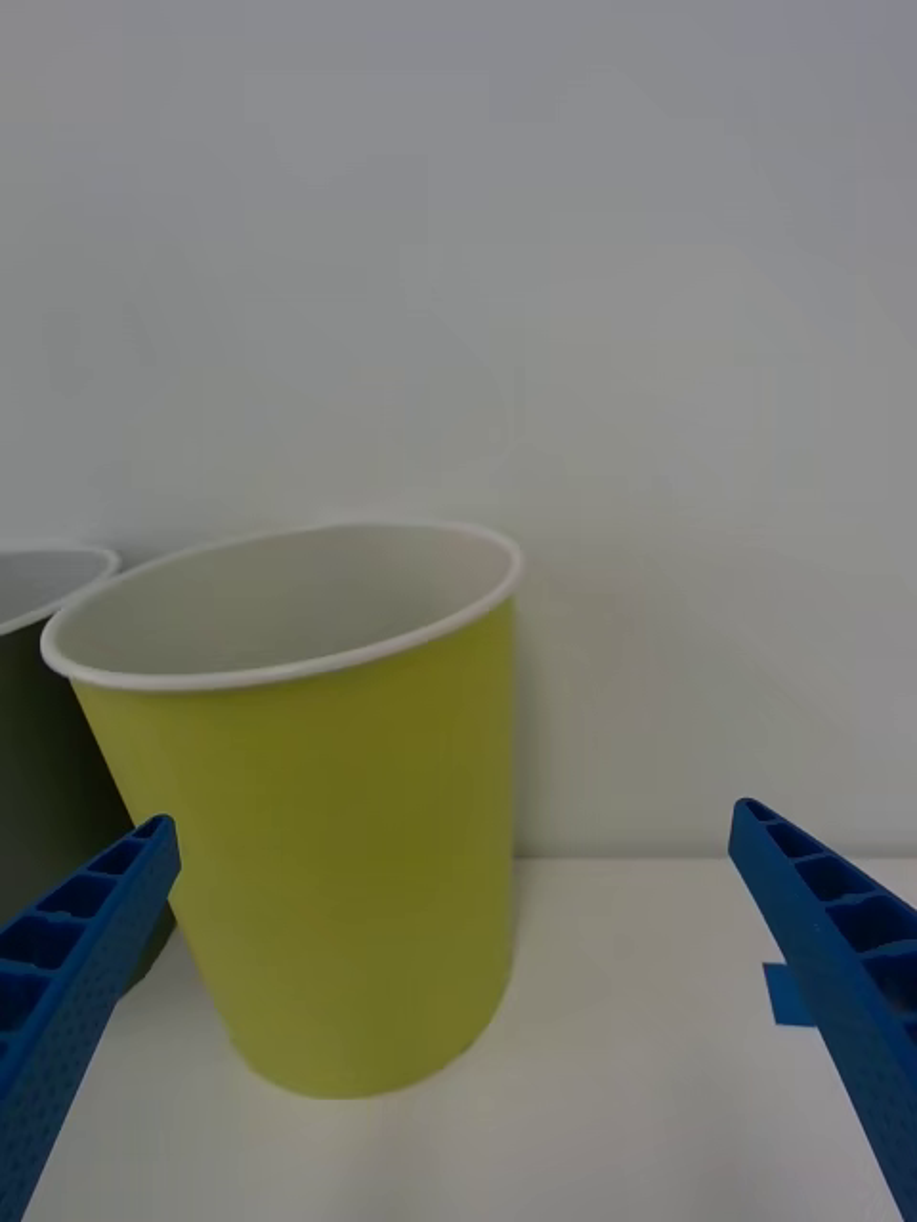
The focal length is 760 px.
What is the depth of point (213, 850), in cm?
28.5
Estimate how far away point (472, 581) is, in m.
0.382
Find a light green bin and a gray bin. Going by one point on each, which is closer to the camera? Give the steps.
Light green bin: at (344, 860), depth: about 28.6 cm
Gray bin: at (29, 764), depth: about 34.4 cm
Comparison: 28.6 < 34.4
Answer: light green bin
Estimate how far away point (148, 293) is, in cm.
40.8
